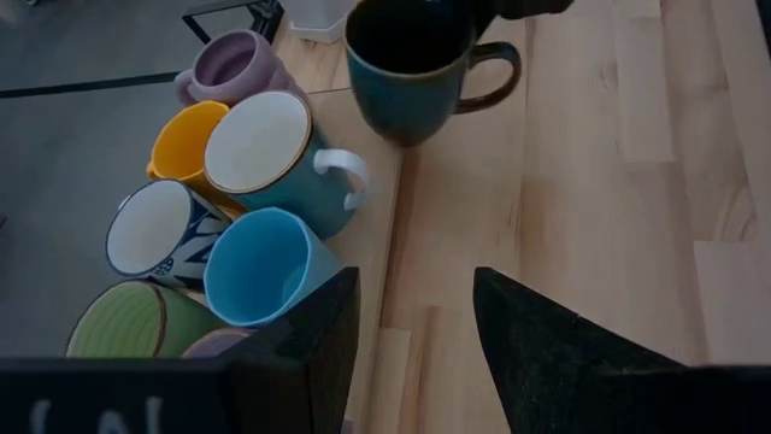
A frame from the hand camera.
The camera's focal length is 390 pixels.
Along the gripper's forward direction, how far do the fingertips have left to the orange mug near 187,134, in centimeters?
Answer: ~28.8 centimeters
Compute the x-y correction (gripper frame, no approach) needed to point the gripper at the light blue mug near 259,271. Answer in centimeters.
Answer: 11.5 centimeters to the left, then 9.2 centimeters down
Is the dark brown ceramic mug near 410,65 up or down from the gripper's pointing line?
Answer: up
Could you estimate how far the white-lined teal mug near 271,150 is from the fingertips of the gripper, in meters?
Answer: ~0.217 meters
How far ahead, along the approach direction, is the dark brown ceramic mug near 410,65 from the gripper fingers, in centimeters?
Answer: ~27.1 centimeters
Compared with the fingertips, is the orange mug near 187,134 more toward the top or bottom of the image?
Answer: top
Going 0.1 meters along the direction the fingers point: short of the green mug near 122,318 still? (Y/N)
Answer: Y
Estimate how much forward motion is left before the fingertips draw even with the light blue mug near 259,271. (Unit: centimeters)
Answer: ~18.7 centimeters
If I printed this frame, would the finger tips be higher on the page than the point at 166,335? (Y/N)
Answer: Y
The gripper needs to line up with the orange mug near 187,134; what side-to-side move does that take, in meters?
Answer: 0.207 meters to the left
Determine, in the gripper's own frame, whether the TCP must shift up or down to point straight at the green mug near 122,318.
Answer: down
